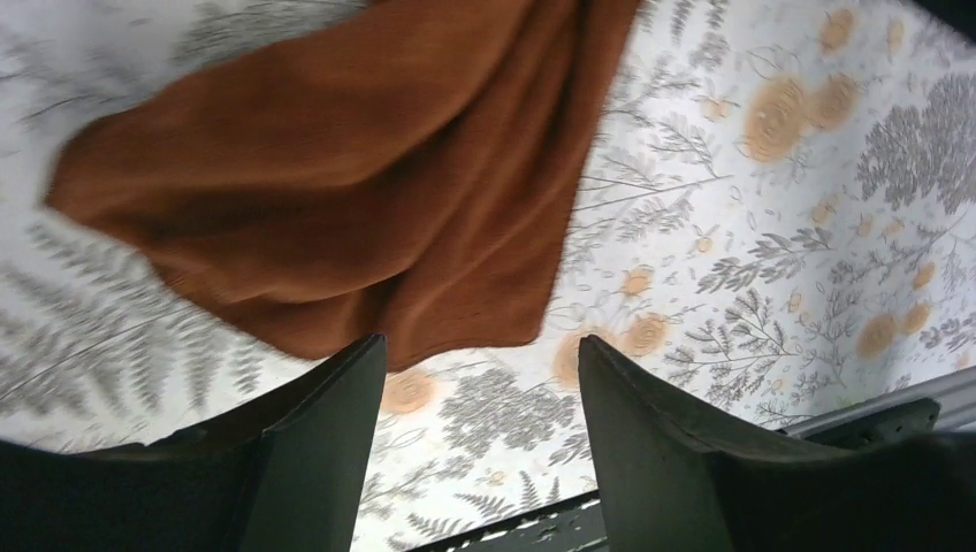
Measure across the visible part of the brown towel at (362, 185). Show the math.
True span ≈ 20.8 cm
Opposite edges: (51, 185), (576, 185)
Span in pixels = 576 − 51 = 525 px
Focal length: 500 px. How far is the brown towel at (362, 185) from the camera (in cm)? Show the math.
Depth = focal length × true span ÷ span in pixels = 500 × 20.8 ÷ 525 = 19.8 cm
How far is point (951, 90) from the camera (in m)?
0.314
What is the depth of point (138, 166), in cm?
16.6
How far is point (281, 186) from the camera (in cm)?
18.8
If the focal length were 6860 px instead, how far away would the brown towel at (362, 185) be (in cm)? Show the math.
Depth = focal length × true span ÷ span in pixels = 6860 × 20.8 ÷ 525 = 271.8 cm
